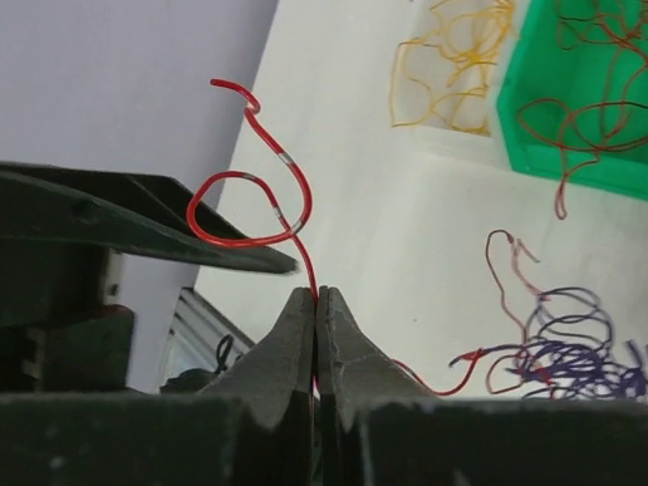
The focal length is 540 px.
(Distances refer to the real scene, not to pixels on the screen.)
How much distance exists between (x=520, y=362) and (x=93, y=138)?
0.613 m

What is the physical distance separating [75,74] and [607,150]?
24.95 inches

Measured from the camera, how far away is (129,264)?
0.832m

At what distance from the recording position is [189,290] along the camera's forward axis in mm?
876

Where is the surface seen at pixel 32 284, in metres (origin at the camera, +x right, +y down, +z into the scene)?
(-0.112, 0.016, 0.207)

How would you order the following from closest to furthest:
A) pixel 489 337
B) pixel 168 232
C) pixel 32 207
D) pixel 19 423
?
pixel 19 423, pixel 32 207, pixel 168 232, pixel 489 337

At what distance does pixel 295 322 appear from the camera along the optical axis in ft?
0.374

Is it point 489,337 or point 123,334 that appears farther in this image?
point 489,337

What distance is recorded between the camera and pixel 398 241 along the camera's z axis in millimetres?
552

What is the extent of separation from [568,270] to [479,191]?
4.29 inches

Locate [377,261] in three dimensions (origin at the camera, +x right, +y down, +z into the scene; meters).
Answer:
(0.056, 0.020, 0.570)

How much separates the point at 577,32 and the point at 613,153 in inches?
3.80

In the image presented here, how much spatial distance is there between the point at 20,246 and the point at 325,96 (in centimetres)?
52.5

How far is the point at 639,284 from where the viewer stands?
1.242ft

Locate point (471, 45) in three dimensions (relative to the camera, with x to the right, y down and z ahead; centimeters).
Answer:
(13.9, -18.5, 50.7)

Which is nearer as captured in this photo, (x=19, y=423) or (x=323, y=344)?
(x=19, y=423)

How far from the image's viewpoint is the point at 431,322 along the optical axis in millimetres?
507

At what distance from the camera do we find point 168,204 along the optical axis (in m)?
0.228

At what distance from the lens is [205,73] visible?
80.6cm

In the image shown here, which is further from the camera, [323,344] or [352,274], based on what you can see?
[352,274]

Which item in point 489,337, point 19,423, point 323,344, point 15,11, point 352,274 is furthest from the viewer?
point 15,11

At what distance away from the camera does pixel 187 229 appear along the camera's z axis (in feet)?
0.697

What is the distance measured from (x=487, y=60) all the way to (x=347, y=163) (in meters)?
0.196
